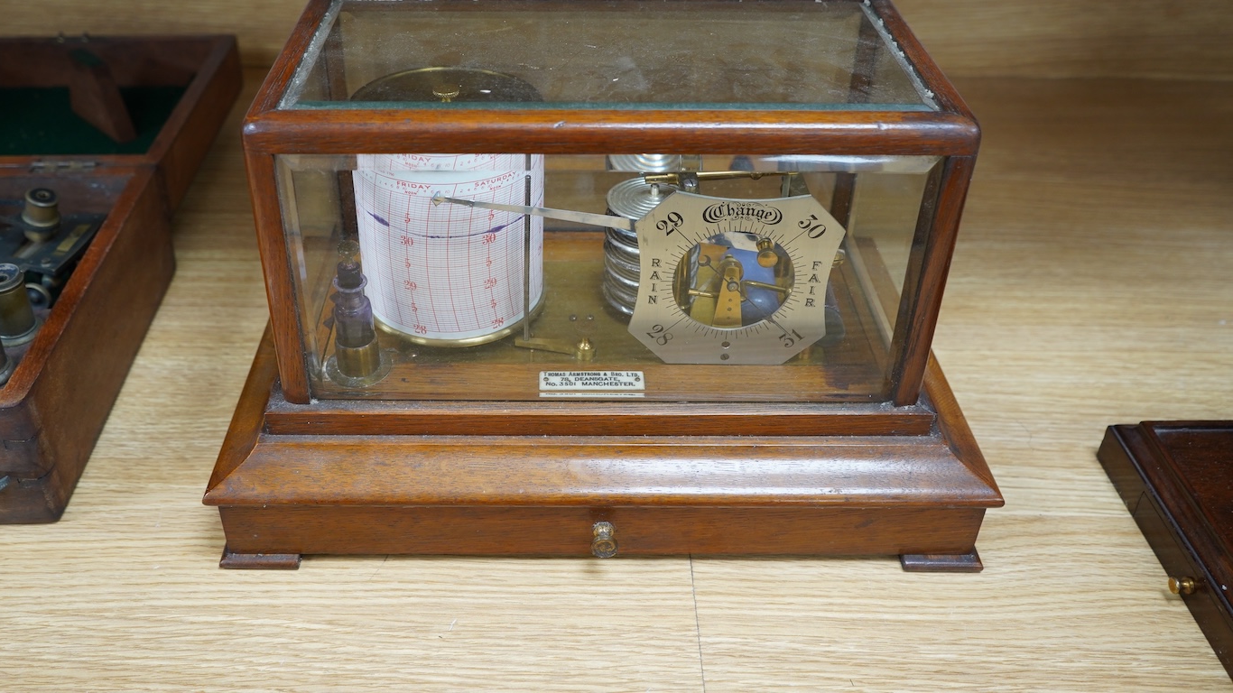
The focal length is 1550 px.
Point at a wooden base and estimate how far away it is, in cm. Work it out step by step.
Position in the image: (602, 488)
Edges: (211, 488), (998, 494)
Size in the image = √((998 - 211)² + (494 - 488)²) = 787 px
Real size ≈ 36.4 cm
Distance from the camera = focal length · real size / size in the image = 1550 · 36.4 / 787 = 71.7 cm
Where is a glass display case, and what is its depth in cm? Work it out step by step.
Position in the image: (603, 282)
Edges: (266, 282), (945, 272)
Size in the image = √((945 - 266)² + (282 - 272)²) = 679 px
Real size ≈ 31.5 cm
Distance from the camera = focal length · real size / size in the image = 1550 · 31.5 / 679 = 71.9 cm
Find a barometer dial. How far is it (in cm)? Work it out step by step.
Position in the image: (732, 280)
Edges: (635, 304), (836, 253)
Size in the image = √((836 - 635)² + (304 - 253)²) = 207 px
Real size ≈ 9.6 cm
Distance from the camera = focal length · real size / size in the image = 1550 · 9.6 / 207 = 71.9 cm
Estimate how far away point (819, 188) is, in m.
0.69
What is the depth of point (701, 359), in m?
0.73
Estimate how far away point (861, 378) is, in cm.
73.0
